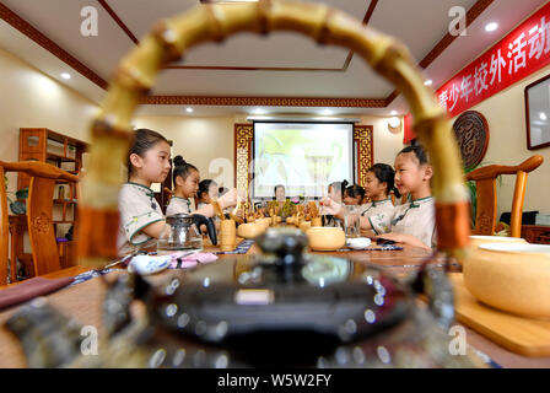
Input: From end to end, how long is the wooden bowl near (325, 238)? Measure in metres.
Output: 0.14 metres
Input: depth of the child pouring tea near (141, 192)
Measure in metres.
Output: 1.53 metres
